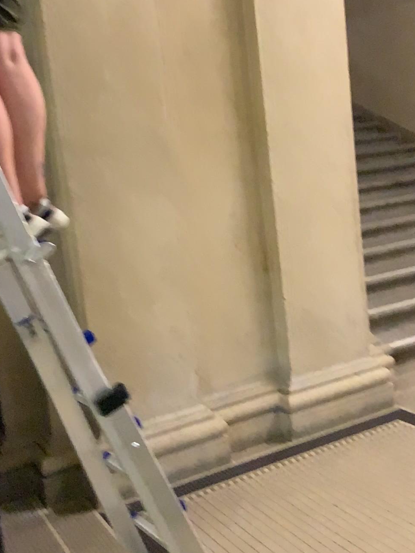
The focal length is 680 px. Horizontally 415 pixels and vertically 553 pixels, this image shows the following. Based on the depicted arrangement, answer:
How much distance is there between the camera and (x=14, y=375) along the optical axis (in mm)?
3291

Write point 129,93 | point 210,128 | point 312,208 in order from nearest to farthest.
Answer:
point 129,93 → point 210,128 → point 312,208

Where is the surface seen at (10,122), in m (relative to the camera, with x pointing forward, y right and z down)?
(1.79, -0.52, -0.41)

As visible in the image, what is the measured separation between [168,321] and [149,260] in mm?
326

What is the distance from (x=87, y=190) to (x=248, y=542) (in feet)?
5.28

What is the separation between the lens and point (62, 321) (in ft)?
5.93

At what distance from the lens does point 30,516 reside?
3047 millimetres

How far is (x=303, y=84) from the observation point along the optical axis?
354cm

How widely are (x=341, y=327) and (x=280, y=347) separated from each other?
0.38 meters

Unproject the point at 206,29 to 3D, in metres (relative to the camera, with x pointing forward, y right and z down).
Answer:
(3.36, 0.00, -1.23)

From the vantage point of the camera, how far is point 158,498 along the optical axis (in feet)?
6.28

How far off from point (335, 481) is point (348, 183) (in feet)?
5.23

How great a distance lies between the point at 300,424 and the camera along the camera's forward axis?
365 centimetres

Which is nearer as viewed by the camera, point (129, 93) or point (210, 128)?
point (129, 93)

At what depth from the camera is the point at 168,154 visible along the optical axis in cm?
327

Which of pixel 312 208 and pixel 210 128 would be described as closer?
pixel 210 128

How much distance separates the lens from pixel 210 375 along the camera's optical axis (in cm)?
355

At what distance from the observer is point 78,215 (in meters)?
3.02

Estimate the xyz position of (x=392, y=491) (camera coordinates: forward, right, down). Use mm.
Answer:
(2959, 788, 913)

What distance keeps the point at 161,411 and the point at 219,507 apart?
0.58 metres

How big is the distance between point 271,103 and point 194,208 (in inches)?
26.5

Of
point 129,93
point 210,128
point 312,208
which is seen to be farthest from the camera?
point 312,208
